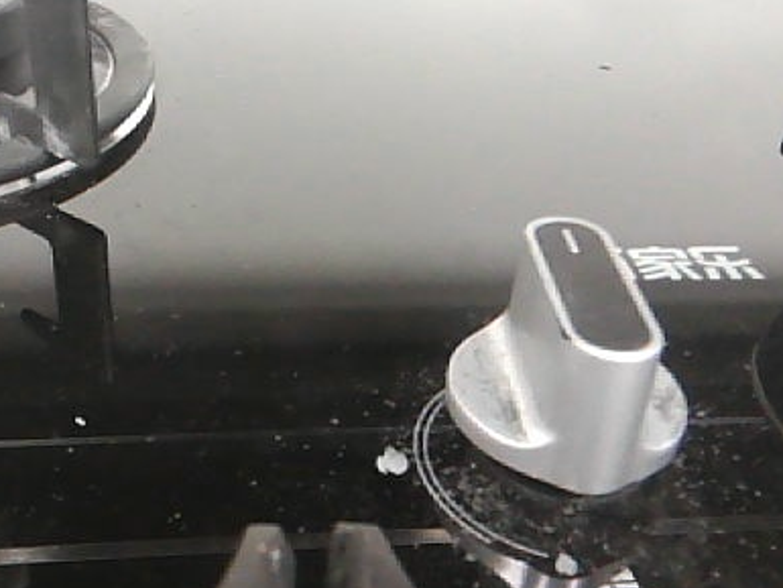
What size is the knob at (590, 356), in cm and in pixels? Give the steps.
Physical size ≈ 3.7 cm
Edges: (523, 473), (633, 283)
Size in the image = √((633 − 523)² + (473 − 283)²) = 220 px
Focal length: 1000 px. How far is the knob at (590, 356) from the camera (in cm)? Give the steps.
Depth = focal length × physical size / size in the image = 1000 × 3.7 / 220 = 16.8 cm
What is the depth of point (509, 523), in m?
0.178
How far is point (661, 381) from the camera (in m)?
0.182
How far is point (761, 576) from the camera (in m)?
0.171
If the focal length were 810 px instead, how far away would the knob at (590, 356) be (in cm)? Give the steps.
Depth = focal length × physical size / size in the image = 810 × 3.7 / 220 = 13.6 cm
